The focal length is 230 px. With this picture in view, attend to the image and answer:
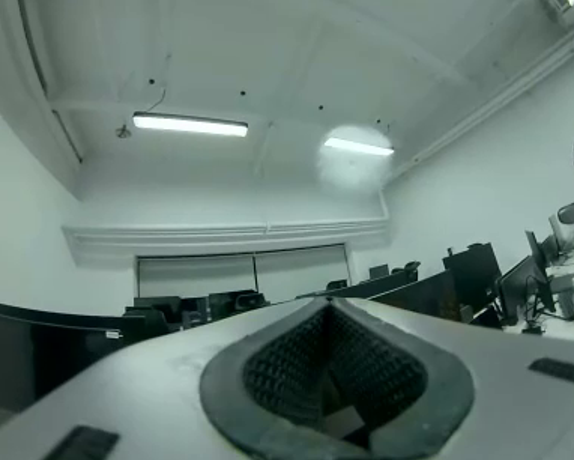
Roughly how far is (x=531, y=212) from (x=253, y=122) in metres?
4.066

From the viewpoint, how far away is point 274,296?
3.964 meters

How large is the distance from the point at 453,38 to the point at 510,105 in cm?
138.6

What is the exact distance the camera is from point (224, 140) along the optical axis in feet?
10.696

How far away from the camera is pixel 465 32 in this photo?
1.551 meters

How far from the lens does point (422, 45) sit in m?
1.839

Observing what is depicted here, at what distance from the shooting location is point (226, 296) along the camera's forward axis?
3.516 m

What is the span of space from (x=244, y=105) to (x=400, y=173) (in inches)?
123.50

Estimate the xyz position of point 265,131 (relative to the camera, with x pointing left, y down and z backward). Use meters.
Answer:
(0.358, -1.438, -3.172)

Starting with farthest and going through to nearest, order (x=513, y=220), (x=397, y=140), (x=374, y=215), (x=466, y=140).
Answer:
(x=374, y=215) > (x=397, y=140) > (x=466, y=140) > (x=513, y=220)

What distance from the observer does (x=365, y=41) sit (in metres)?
1.866

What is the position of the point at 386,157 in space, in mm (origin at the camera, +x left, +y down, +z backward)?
(-2026, -1468, -4151)

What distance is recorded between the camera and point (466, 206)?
290.4cm

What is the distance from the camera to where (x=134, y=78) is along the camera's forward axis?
2.055 m

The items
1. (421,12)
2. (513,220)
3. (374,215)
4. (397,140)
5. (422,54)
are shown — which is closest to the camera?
(421,12)

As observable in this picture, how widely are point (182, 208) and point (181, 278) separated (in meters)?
1.113

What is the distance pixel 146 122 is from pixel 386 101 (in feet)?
10.236

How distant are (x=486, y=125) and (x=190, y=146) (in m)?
4.629

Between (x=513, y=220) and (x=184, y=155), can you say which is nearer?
(x=513, y=220)

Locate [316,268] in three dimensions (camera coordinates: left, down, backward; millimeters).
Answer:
(-542, 736, -4321)

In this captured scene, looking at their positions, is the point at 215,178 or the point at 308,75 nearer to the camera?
the point at 308,75

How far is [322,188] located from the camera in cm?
408.1

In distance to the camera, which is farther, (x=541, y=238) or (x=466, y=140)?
(x=466, y=140)
